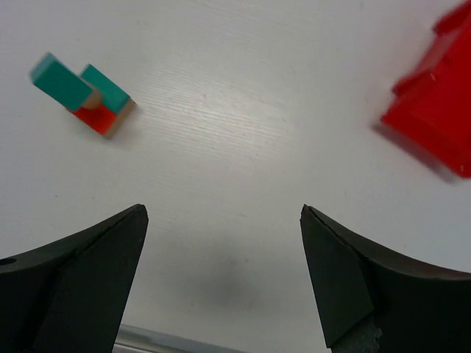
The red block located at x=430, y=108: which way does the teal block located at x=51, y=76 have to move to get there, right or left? right
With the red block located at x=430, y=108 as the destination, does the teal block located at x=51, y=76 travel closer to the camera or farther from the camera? farther
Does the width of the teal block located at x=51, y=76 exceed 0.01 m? yes
